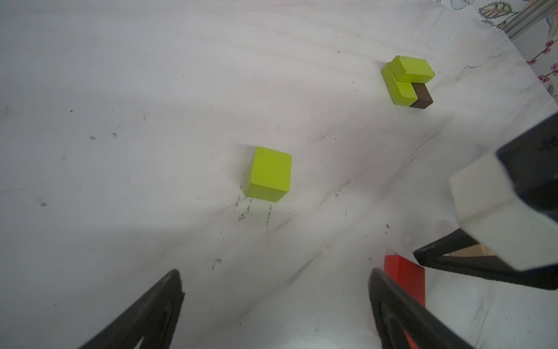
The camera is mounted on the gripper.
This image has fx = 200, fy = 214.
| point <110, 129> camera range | 15.3 centimeters. |
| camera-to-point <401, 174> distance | 22.9 centimeters. |
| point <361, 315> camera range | 15.6 centimeters. |
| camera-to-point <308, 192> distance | 18.4 centimeters. |
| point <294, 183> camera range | 18.3 centimeters. |
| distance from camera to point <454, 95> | 33.6 centimeters. |
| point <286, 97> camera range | 22.0 centimeters. |
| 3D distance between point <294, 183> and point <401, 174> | 13.8 centimeters. |
